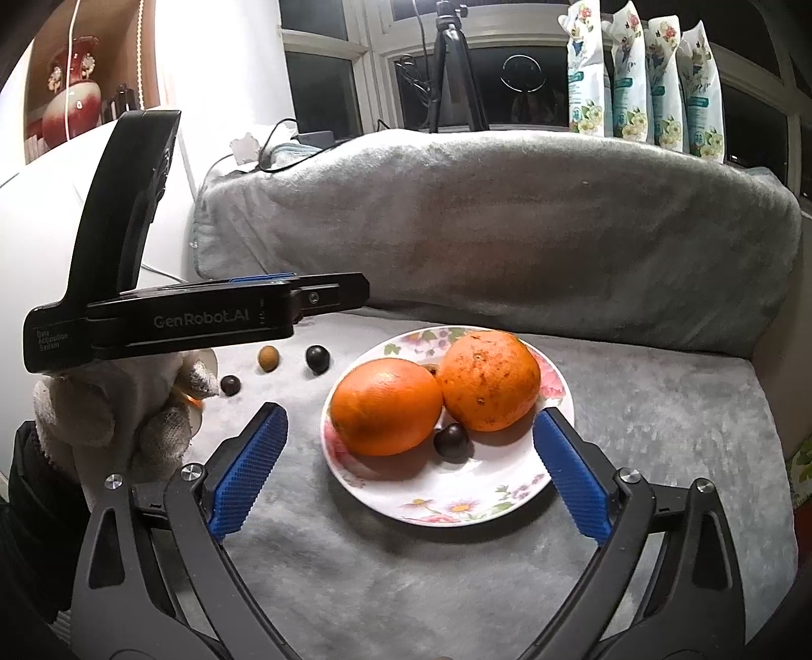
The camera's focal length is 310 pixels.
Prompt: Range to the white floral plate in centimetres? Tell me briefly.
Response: The camera is 14.9 cm from the white floral plate.

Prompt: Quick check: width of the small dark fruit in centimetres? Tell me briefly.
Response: I'd say 2.4 cm.

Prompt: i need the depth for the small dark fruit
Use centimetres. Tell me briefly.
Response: That's 19.5 cm.

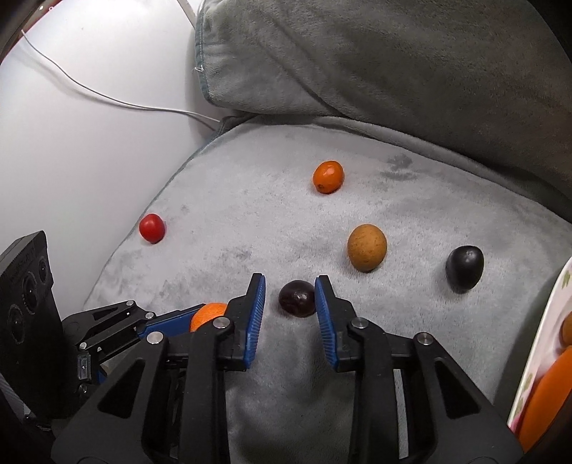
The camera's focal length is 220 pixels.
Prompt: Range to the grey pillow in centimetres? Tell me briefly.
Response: The camera is 12.5 cm from the grey pillow.

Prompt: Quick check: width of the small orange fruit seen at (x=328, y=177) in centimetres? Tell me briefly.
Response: I'd say 2.7 cm.

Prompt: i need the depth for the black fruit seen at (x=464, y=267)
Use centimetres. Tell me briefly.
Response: That's 8.8 cm.

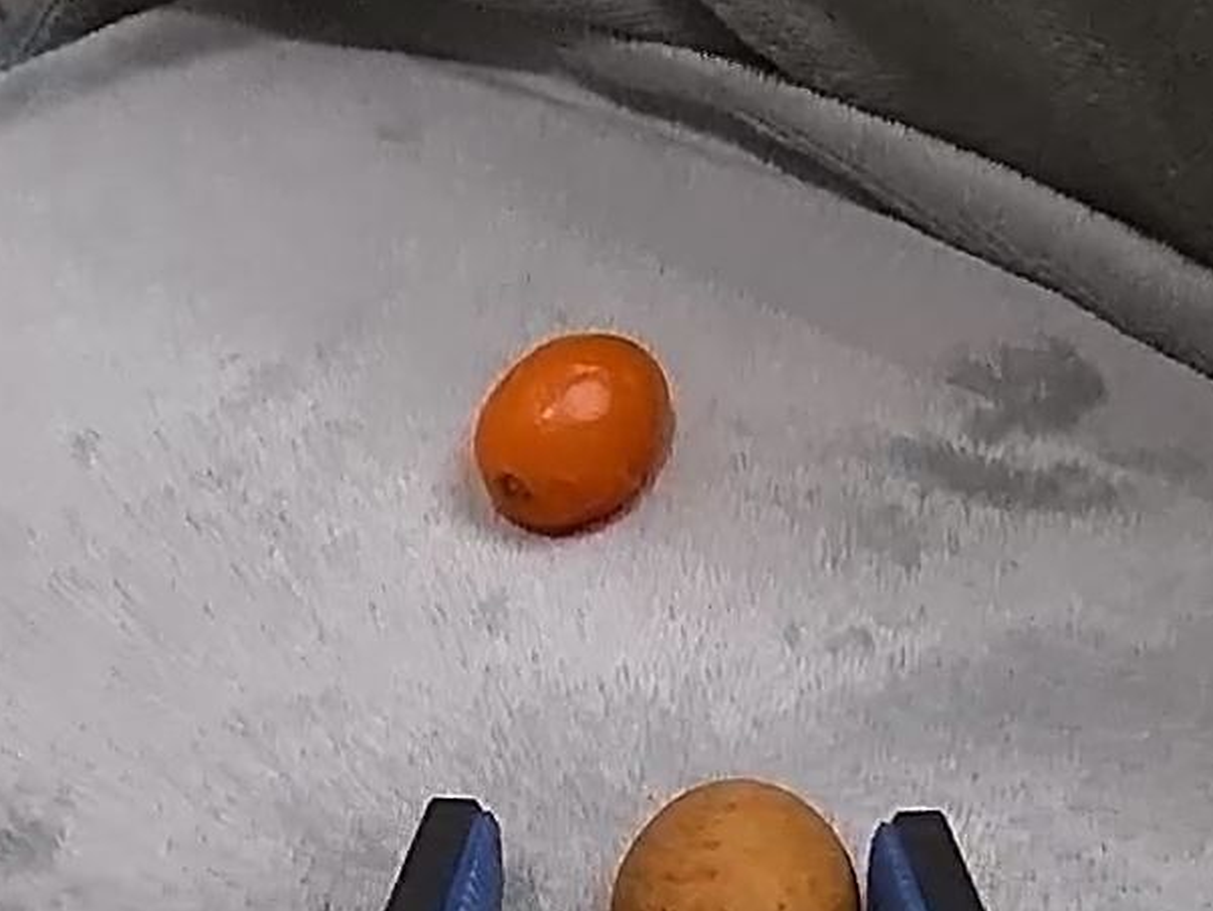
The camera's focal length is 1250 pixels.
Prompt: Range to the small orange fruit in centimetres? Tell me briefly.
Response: The camera is 16.0 cm from the small orange fruit.

